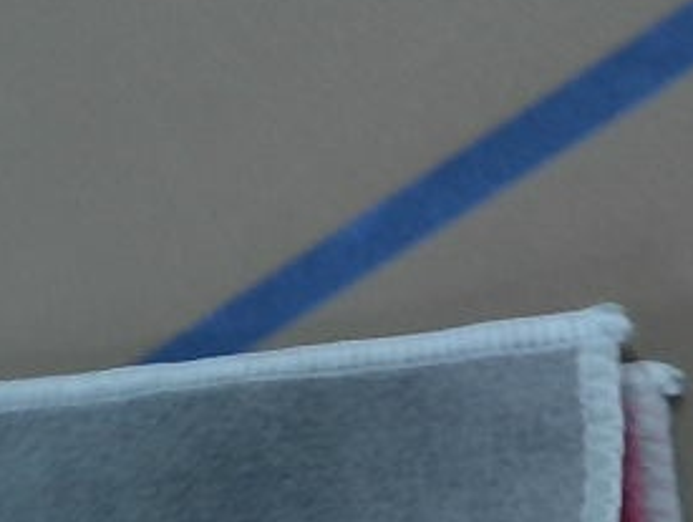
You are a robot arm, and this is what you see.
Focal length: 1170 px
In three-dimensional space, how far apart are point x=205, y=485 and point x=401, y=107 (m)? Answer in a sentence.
The actual distance between point x=205, y=485 and point x=401, y=107 is close to 0.078 meters.
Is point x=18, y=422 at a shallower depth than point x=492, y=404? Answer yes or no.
no
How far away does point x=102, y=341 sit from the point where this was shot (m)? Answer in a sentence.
The camera's distance to point x=102, y=341 comes out to 0.226 meters.
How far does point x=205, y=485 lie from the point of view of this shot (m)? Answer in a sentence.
Point x=205, y=485 is at a depth of 0.219 meters.
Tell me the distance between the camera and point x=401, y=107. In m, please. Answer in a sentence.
From the look of it, point x=401, y=107 is 0.207 meters from the camera.
